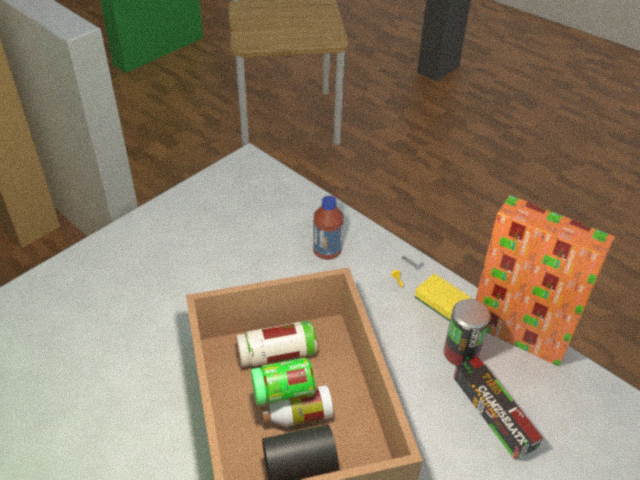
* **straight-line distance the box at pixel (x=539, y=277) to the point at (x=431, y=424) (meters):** 0.3
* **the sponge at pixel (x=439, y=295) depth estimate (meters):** 1.4
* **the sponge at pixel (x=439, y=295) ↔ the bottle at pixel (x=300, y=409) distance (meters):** 0.4
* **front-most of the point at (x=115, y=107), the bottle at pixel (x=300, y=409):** bottle at pixel (x=300, y=409)
